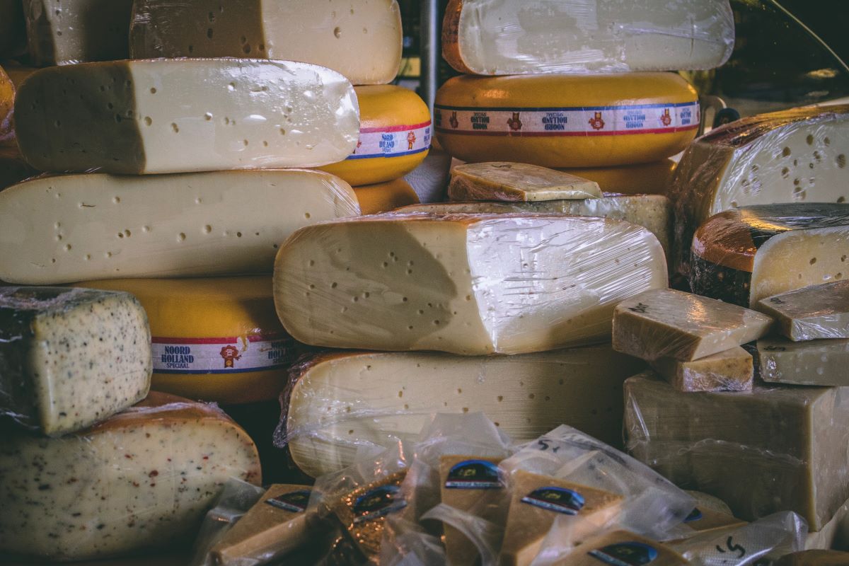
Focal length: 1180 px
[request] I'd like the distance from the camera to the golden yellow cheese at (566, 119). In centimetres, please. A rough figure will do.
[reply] 138 cm
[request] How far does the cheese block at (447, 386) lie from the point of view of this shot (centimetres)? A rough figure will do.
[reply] 113 cm
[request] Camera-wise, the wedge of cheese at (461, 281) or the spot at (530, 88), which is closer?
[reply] The wedge of cheese at (461, 281)
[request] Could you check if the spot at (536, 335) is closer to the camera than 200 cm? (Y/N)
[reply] Y
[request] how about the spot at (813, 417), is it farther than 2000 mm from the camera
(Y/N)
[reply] N
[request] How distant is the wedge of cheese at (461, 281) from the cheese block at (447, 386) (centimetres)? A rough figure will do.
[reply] 11 cm
